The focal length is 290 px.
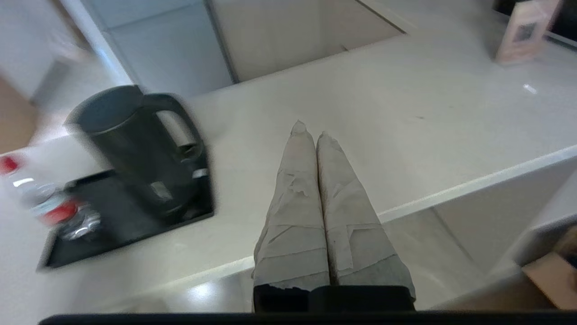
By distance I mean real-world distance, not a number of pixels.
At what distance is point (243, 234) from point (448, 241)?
1.21 metres

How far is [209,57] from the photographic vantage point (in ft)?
6.09

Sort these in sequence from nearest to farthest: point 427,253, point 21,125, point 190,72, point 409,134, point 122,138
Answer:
1. point 122,138
2. point 409,134
3. point 427,253
4. point 190,72
5. point 21,125

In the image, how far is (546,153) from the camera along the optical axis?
56.9 cm

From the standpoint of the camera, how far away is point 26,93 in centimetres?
287.4

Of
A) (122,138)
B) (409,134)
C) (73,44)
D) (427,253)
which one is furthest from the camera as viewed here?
(73,44)

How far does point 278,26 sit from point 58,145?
150.7cm

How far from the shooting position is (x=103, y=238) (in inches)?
22.83

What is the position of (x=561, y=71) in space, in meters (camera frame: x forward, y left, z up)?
(0.708, -0.667, 0.223)

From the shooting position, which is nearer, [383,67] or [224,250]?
[224,250]

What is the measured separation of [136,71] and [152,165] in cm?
154.9

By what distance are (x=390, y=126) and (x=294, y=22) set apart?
152.0 centimetres

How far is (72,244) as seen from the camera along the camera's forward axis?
1.895ft

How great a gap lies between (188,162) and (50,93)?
3.44 m

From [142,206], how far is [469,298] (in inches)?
52.16

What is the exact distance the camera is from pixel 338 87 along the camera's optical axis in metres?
0.80

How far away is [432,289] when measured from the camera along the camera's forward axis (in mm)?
1262

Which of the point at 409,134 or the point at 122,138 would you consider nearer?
the point at 122,138

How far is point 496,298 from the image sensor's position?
1.21m

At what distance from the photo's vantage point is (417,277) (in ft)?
4.26

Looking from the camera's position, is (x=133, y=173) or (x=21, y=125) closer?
(x=133, y=173)

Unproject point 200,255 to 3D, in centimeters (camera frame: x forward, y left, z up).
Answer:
(52.2, 16.0, -16.5)

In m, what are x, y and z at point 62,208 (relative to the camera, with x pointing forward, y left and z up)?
(0.560, 0.442, -0.087)
